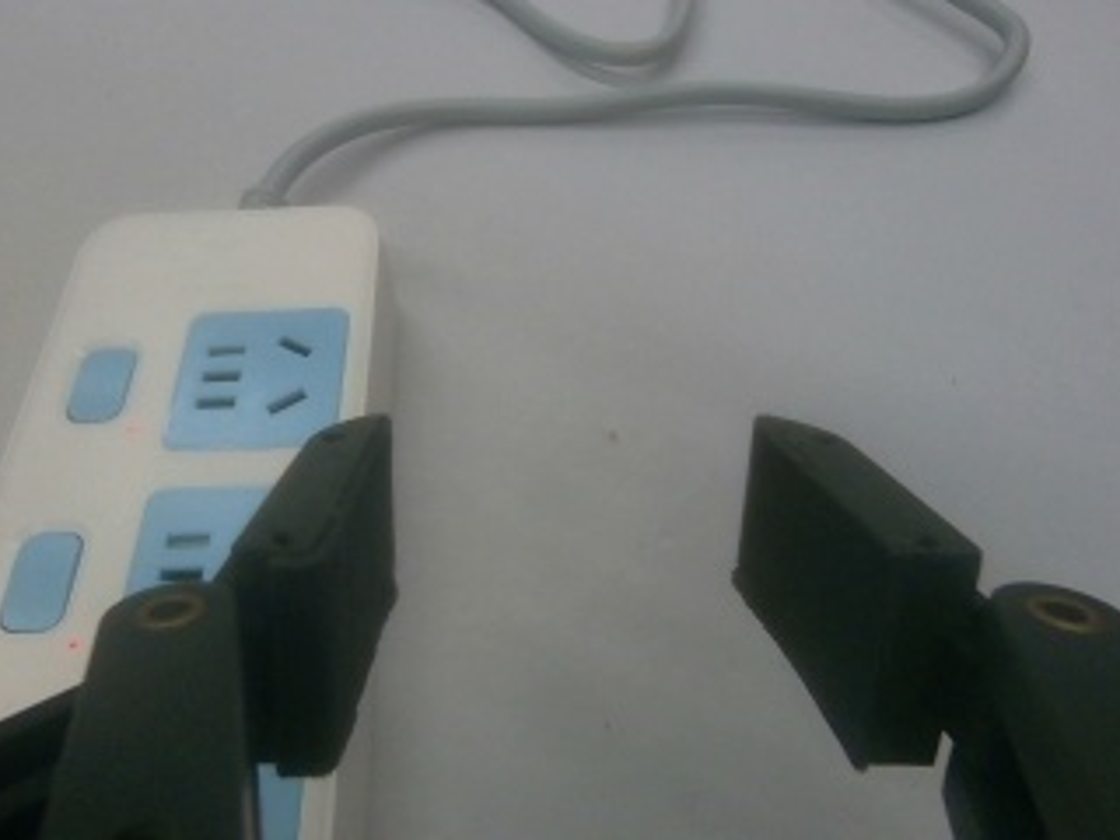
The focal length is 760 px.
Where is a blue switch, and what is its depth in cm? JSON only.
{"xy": [43, 575], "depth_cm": 13.3}
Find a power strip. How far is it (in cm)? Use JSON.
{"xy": [218, 344], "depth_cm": 15.9}
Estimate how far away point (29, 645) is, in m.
0.127
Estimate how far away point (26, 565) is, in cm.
13.4
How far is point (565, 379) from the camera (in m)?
0.189
